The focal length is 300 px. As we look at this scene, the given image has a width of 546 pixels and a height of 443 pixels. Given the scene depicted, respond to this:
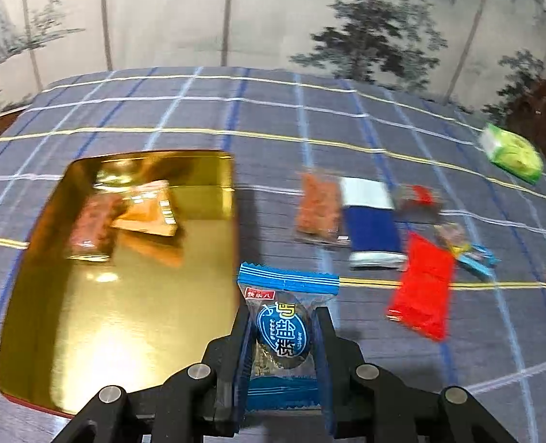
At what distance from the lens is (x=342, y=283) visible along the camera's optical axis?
0.824 ft

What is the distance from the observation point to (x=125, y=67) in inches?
39.48

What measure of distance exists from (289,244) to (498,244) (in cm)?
28.3

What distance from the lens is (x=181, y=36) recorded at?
0.932 m

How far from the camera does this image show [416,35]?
2.926 feet

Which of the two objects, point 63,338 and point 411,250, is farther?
point 411,250

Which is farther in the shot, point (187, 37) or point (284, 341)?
point (187, 37)

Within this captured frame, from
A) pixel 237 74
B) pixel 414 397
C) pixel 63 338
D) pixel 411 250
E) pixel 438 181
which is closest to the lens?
pixel 414 397

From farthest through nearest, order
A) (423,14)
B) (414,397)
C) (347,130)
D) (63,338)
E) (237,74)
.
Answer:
(423,14), (237,74), (347,130), (63,338), (414,397)

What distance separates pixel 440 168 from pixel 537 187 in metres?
0.305

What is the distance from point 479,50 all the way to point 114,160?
1.416 m

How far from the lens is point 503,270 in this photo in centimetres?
28.0

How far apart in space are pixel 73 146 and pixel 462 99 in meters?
1.471

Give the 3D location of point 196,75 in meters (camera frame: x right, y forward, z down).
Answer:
(-0.156, 0.539, -0.298)

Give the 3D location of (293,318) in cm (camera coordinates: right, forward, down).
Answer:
(0.8, 10.8, 3.7)

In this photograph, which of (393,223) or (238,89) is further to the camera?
(238,89)

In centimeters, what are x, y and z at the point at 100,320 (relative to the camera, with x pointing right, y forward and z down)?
(-14.0, 20.1, 7.7)

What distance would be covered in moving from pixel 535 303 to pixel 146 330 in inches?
16.69

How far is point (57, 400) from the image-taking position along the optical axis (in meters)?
0.150

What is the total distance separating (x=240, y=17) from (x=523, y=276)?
1.107 m

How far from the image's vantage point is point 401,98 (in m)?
0.584

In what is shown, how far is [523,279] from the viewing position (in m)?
0.272

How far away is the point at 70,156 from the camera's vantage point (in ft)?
1.102
